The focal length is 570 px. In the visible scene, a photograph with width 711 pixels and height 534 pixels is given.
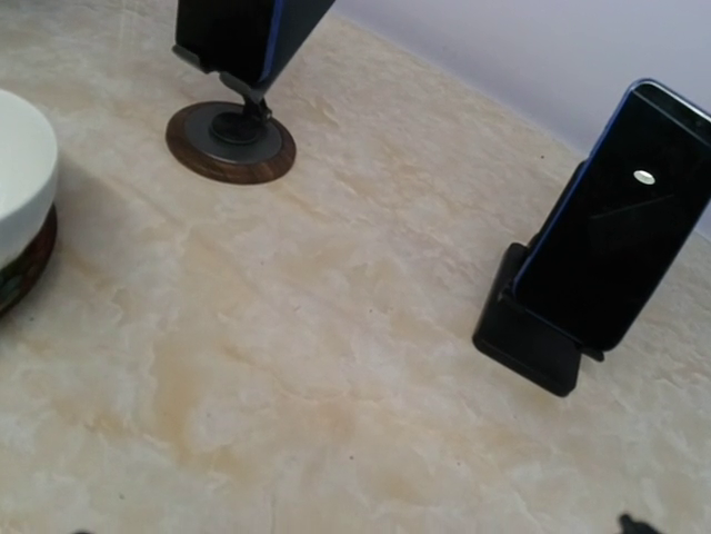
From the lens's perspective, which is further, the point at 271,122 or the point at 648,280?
the point at 271,122

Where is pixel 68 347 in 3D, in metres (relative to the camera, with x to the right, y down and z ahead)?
(-0.134, 0.038, 0.251)

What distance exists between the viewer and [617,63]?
54.5cm

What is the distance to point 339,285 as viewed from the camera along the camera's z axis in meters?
0.336

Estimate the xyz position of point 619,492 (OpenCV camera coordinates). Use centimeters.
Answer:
(15.3, 12.8, 29.2)

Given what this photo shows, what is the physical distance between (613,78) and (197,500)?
0.564 m

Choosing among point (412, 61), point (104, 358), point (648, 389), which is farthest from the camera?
point (412, 61)

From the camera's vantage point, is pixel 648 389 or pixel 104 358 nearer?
pixel 104 358

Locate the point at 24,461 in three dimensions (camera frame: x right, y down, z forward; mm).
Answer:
(-135, 80, 209)

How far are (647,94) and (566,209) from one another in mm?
77

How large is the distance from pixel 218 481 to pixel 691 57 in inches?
22.54

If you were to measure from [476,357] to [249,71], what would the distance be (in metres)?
0.216

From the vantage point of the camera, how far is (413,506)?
0.252 m

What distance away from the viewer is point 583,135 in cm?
60.2

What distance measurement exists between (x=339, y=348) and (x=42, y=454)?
0.156 metres

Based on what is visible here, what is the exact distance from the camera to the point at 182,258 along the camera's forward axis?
312mm

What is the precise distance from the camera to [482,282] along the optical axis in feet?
1.249

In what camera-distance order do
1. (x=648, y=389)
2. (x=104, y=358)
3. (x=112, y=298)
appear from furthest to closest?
(x=648, y=389) > (x=112, y=298) > (x=104, y=358)

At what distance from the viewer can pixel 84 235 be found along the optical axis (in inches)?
11.83

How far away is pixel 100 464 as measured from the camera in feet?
0.721

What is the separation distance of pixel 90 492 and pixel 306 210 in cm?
22.2

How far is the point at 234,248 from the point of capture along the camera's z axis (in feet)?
1.083

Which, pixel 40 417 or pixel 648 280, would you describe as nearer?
pixel 40 417
